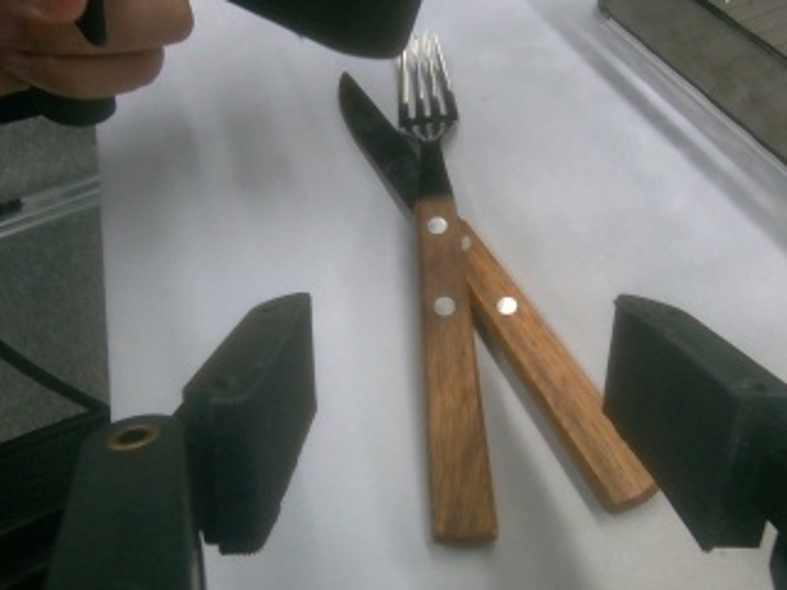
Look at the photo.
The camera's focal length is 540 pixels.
Input: length the wooden handle @ (552, 374) please
Output: 8.6cm
Input: Can you estimate how wide the wooden handle @ (552, 374) actually is?
Output: 1.4cm
Input: How far does the camera sit from the wooden handle @ (552, 374)?
Output: 14.5cm
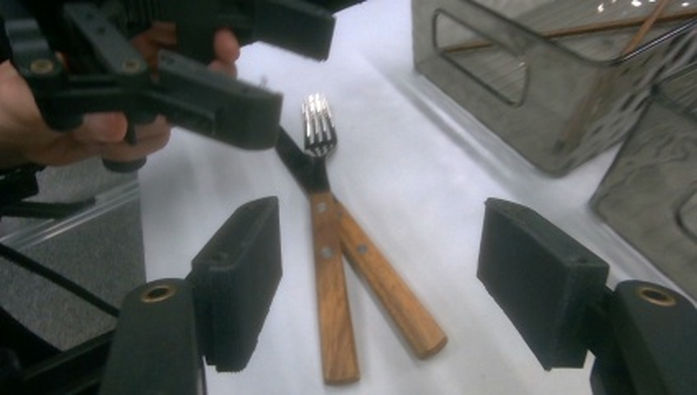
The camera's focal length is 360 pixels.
Input: length the handle @ (420, 328) please
Output: 8.5cm
Input: Can you estimate how wide the handle @ (420, 328) actually is?
Output: 1.4cm
Input: How far does the camera sit from the handle @ (420, 328)?
Output: 16.1cm
